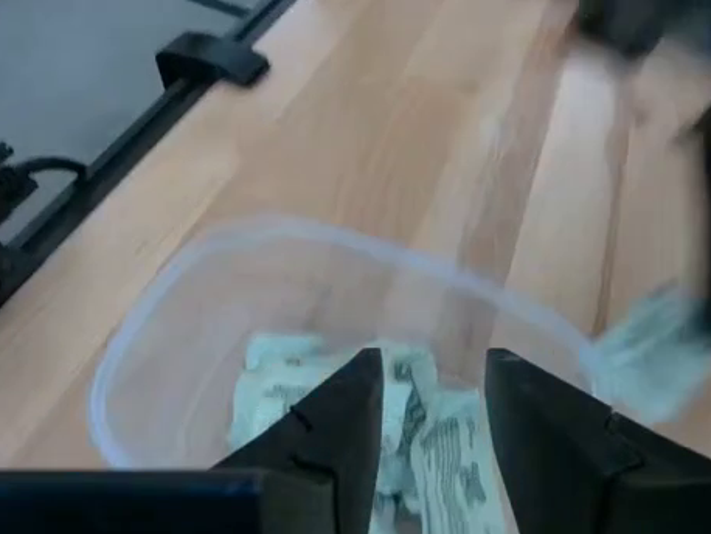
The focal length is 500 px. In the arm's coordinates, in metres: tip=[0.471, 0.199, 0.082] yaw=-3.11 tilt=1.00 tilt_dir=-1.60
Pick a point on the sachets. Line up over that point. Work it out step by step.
Sachets: pixel (418, 427)
Going straight down, the gripper lands at: (398, 459)
Gap right in the image ≈ 0.006 m
Gap up in the image ≈ 0.011 m
Image right, in the arm's axes = (cos(yaw), sin(yaw)) = (cos(-3.11), sin(-3.11)) = (-1.000, -0.032)
Image up, in the arm's axes = (-sin(yaw), cos(yaw)) = (0.032, -1.000)
Move = gap right × image right + gap up × image up = 0.006 × (-1.000, -0.032) + 0.011 × (0.032, -1.000) = (-0.006, -0.011) m
Target = tip + move = (0.471, 0.199) + (-0.006, -0.011) = (0.465, 0.188) m
Distance to move = √((-0.006)² + (-0.011)²) = 0.013 m
Lined up before moving (within 0.02 m)? 0.013 < 0.02, so yes
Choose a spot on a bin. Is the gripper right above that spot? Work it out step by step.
Bin: pixel (132, 350)
Going straight down, the gripper lands at: (398, 459)
Gap right in the image ≈ -0.098 m
Gap up in the image ≈ 0.040 m
Image right, in the arm's axes = (cos(yaw), sin(yaw)) = (cos(-3.11), sin(-3.11)) = (-1.000, -0.032)
Image up, in the arm's axes = (-sin(yaw), cos(yaw)) = (0.032, -1.000)
Move = gap right × image right + gap up × image up = -0.098 × (-1.000, -0.032) + 0.040 × (0.032, -1.000) = (0.099, -0.037) m
Target = tip + move = (0.471, 0.199) + (0.099, -0.037) = (0.570, 0.162) m
Distance to move = √(0.099² + (-0.037)²) = 0.106 m
Lined up (within 0.02 m)? 0.106 ≥ 0.02, so no
